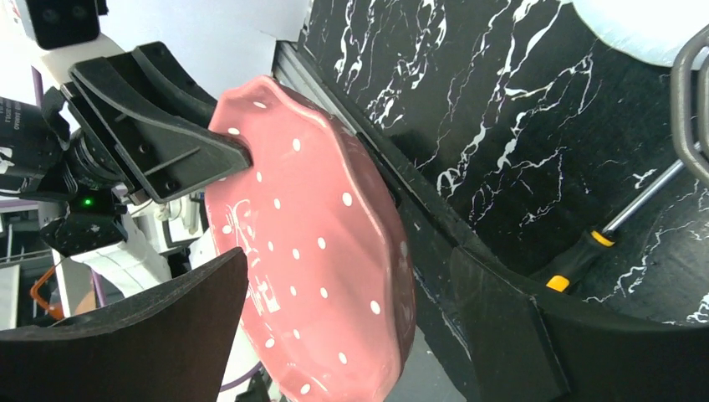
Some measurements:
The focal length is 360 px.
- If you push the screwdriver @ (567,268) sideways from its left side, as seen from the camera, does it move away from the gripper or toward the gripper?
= away from the gripper
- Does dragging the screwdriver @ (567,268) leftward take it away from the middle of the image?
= no
